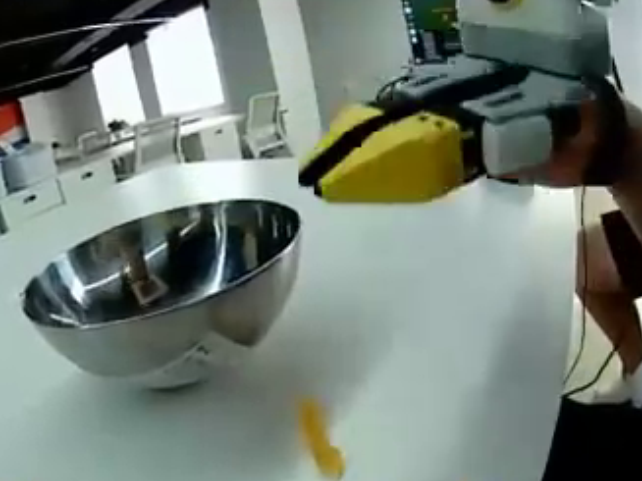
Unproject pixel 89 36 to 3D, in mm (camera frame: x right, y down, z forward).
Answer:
(-3242, -3206, 4963)

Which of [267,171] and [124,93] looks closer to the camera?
[267,171]

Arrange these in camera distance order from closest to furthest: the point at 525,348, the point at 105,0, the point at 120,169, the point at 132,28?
the point at 525,348
the point at 120,169
the point at 105,0
the point at 132,28

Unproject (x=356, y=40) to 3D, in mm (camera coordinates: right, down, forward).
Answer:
(481, -2312, 4406)

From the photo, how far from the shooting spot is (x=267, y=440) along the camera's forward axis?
214 mm

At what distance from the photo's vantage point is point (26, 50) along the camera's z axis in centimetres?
441.2

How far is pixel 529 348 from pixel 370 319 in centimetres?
12.8

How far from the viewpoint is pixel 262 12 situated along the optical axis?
12.651 ft

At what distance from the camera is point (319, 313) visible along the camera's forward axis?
340 millimetres

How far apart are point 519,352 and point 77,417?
0.32 m

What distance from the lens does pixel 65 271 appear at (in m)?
0.28

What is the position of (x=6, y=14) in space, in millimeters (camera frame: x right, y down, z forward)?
(-3219, -2686, 3084)

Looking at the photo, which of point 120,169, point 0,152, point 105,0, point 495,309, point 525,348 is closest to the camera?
point 525,348

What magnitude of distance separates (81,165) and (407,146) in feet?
8.75

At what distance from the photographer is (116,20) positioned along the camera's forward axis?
185.42 inches

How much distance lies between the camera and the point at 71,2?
12.002 feet

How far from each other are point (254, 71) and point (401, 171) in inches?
176.57

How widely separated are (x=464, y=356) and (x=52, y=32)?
19.600 ft

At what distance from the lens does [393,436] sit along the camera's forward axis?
209 mm

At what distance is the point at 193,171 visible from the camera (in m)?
1.12

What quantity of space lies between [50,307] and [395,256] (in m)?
0.33

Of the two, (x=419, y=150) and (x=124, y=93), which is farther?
(x=124, y=93)

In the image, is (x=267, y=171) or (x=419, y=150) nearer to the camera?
(x=419, y=150)
